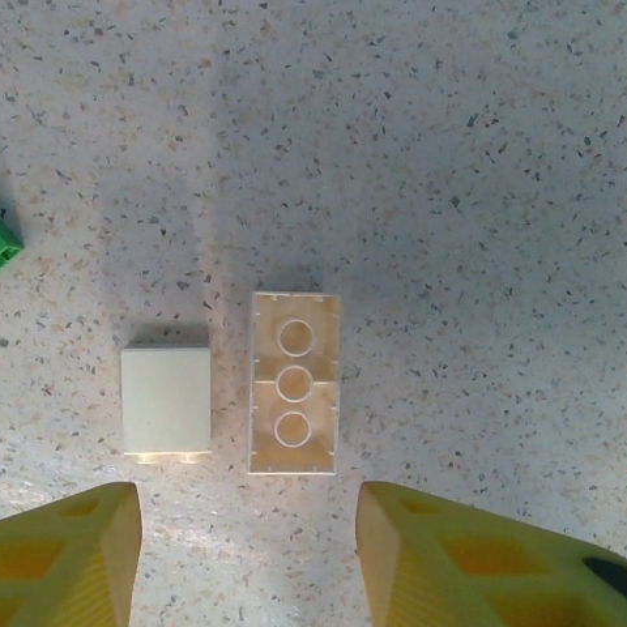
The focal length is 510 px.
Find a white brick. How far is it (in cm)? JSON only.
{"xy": [166, 400], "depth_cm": 18.1}
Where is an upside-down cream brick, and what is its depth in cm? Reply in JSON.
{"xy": [294, 382], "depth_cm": 17.8}
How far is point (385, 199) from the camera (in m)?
0.20
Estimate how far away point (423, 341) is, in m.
0.20
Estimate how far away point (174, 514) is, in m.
0.20
